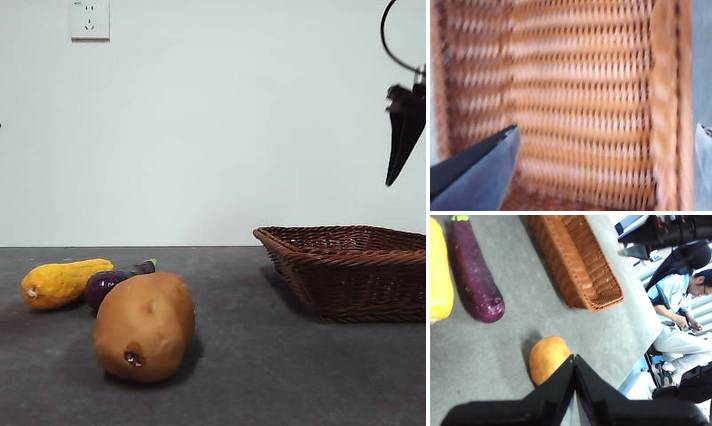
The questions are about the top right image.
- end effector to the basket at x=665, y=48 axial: 5.1 cm
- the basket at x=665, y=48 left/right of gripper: Right
